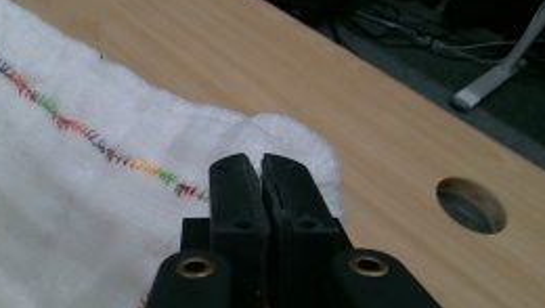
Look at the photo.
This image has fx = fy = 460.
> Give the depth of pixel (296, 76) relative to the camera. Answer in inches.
Depth: 15.5 inches.
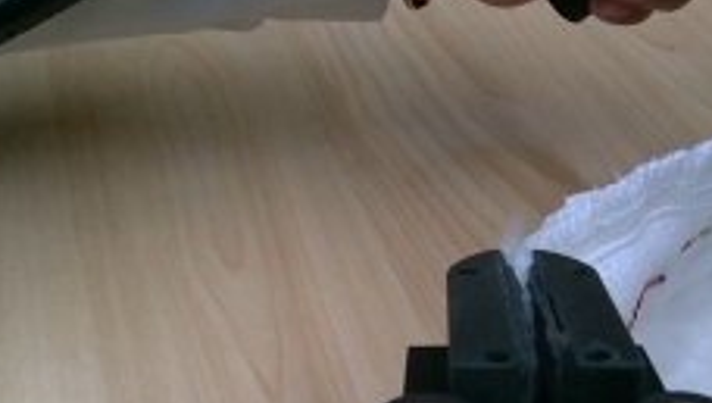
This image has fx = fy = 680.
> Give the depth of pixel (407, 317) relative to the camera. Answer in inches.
Depth: 8.4 inches.
